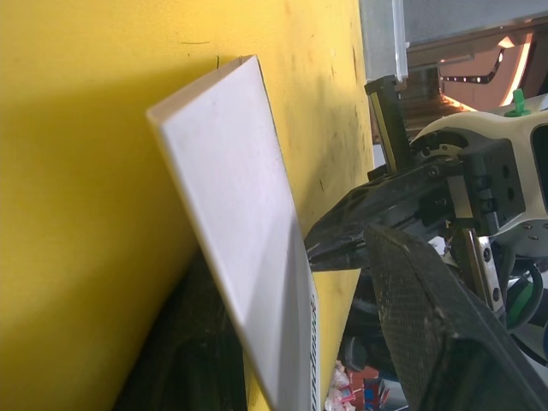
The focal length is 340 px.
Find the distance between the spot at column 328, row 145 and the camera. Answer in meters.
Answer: Depth: 0.195 meters.
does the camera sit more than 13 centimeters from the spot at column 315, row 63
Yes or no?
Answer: Yes.
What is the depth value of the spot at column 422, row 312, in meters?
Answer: The camera is 0.064 meters from the spot at column 422, row 312.
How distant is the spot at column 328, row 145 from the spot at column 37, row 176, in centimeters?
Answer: Estimated: 16.3 centimeters.
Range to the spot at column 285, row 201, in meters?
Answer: 0.098 meters or so.
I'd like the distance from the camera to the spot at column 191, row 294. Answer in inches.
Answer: 2.6 inches from the camera.
